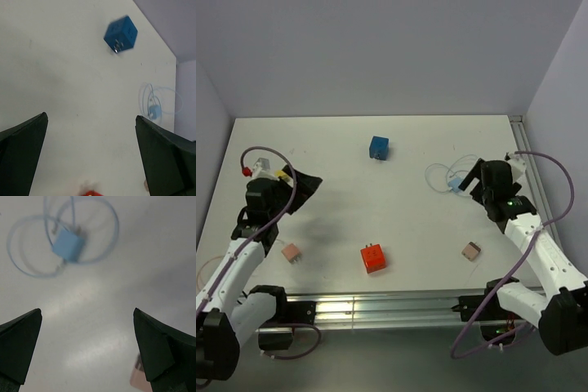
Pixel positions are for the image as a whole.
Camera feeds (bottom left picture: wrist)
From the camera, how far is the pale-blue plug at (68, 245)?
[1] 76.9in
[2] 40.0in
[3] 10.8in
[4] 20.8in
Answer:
3
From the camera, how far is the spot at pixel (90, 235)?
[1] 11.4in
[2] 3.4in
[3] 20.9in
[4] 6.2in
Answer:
1
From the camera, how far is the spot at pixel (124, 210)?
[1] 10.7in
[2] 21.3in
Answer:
1
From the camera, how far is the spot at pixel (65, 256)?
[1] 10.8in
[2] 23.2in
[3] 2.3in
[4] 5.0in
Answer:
1
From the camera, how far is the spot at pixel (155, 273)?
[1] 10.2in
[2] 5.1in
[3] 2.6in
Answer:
1
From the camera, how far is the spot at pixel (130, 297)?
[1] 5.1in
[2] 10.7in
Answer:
2
